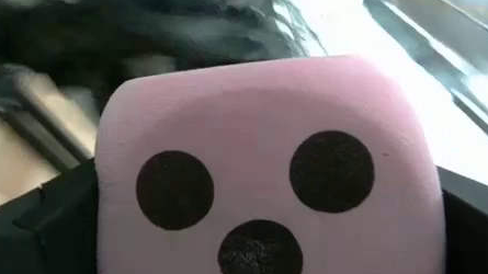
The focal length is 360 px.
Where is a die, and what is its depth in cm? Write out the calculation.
Location: (268, 186)
Endpoints: (98, 175), (437, 175)
Size in pixels = 437 - 98 = 339 px
Physical size ~ 7.4 cm
Distance = focal length * physical size / size in pixels = 360 * 7.4 / 339 = 7.9 cm
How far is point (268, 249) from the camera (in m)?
0.075
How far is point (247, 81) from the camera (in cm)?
7.9
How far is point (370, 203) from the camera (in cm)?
7.4
